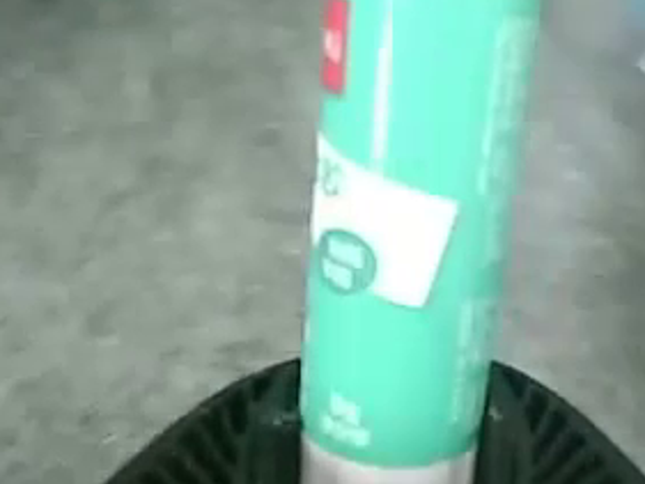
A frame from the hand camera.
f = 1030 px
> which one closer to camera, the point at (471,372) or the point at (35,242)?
Between the point at (471,372) and the point at (35,242), the lens is nearest to the point at (471,372).
